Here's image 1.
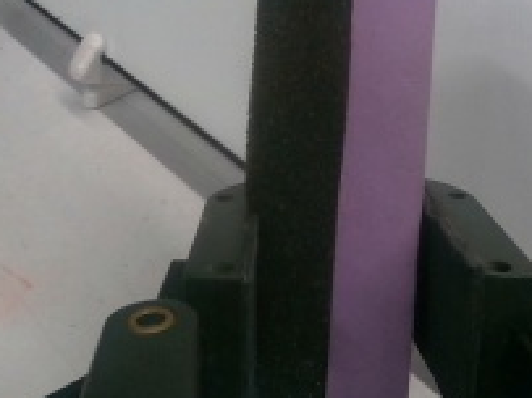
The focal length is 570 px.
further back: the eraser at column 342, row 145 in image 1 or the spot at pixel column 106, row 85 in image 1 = the spot at pixel column 106, row 85 in image 1
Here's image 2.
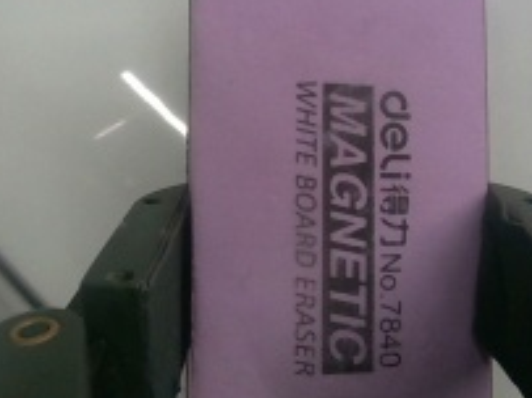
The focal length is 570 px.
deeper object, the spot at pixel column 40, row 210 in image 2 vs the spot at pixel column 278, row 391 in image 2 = the spot at pixel column 40, row 210 in image 2
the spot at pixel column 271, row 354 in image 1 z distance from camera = 9.4 cm
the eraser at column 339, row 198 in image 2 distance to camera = 9.1 cm
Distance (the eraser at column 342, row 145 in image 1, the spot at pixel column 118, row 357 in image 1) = 4.9 cm
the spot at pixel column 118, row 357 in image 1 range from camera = 6.4 cm
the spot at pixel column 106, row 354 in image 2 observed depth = 7.1 cm
